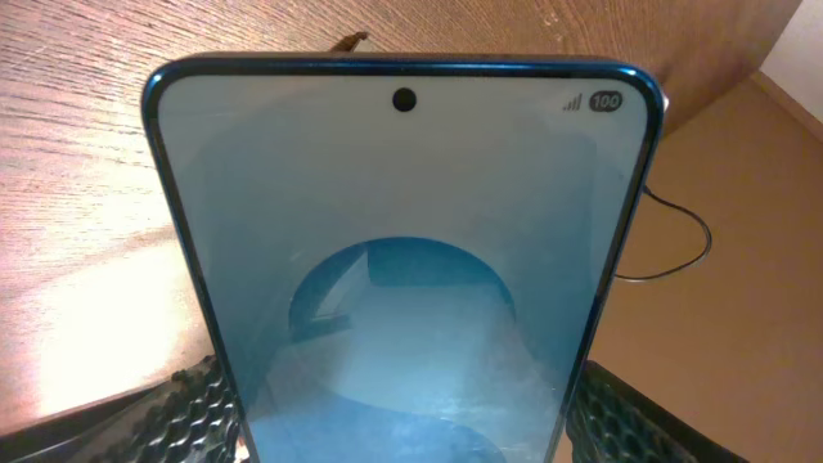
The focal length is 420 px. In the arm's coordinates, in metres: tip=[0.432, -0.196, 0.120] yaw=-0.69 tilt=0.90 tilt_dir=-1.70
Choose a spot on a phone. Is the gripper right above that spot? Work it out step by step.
Phone: pixel (404, 188)
Going straight down, the gripper lands at: (408, 380)
Error right in the picture: about 0.015 m
Error up in the picture: about 0.042 m
Picture right, in the arm's axes = (cos(yaw), sin(yaw)) = (cos(-0.69), sin(-0.69)) = (0.771, -0.637)
Picture up, in the arm's axes = (-sin(yaw), cos(yaw)) = (0.637, 0.771)
Move = error right * picture right + error up * picture up = 0.015 * (0.771, -0.637) + 0.042 * (0.637, 0.771) = (0.038, 0.023) m
Goal = tip + move = (0.432, -0.196) + (0.038, 0.023) = (0.470, -0.173) m
Length of the move = sqrt(0.038^2 + 0.023^2) = 0.044 m
Lined up (within 0.02 m)? 0.044 >= 0.02, so no
